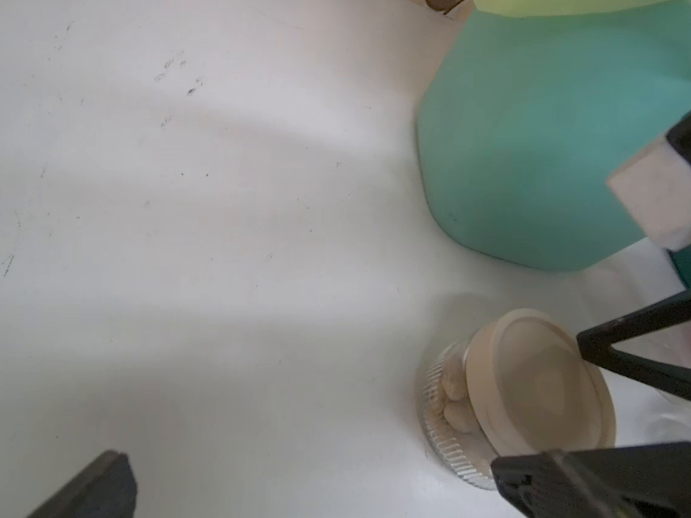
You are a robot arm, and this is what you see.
The beige lid: how far in front of the fingers, along the direction the hand points? A rough figure will do.
=> 9 cm forward.
Could you tell me how far to the left or right the beige lid is from the fingers? A rough figure will do.
=> Best guess: 11 cm to the right.
